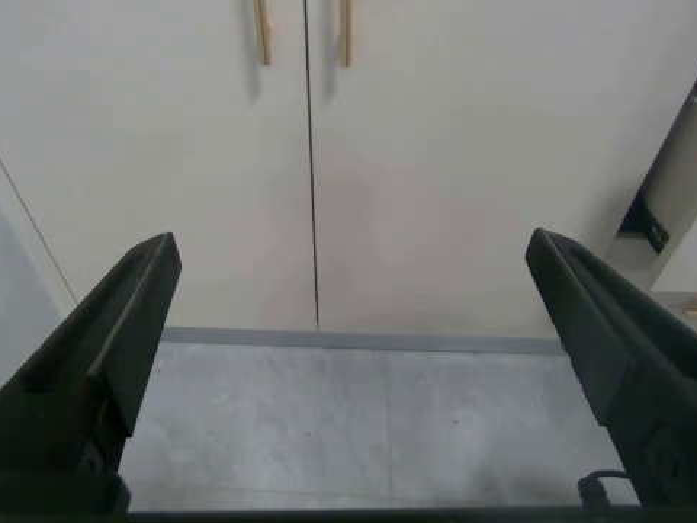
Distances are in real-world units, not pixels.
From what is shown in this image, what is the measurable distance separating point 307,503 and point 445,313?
361 mm

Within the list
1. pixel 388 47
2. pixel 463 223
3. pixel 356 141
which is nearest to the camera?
pixel 388 47

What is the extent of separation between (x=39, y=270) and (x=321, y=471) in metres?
0.543

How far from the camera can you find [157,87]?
52.3 centimetres

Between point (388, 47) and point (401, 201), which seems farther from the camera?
point (401, 201)

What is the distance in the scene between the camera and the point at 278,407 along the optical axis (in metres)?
0.816

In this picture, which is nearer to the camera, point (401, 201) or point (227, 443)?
point (401, 201)

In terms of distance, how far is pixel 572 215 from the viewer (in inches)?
25.11

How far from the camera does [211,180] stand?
60.7cm

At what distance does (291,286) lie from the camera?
735 millimetres

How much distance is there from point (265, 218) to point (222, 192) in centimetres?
6.7

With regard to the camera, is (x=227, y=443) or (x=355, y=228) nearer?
(x=355, y=228)

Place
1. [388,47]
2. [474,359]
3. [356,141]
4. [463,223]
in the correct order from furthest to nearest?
[474,359], [463,223], [356,141], [388,47]

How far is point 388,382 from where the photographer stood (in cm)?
85.8

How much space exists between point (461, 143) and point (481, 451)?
1.636 ft

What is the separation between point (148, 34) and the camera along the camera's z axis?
0.484 metres

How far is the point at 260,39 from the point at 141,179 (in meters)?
0.258

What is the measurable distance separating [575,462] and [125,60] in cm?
85.2

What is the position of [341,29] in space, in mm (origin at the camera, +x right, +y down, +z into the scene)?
(-7, -222, 457)

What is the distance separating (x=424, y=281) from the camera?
72.4 centimetres

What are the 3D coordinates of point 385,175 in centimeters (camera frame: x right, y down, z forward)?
(4.4, -10.8, 59.8)

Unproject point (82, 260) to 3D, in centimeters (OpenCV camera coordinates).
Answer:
(-40.8, -0.2, 70.2)

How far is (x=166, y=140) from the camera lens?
1.858 feet
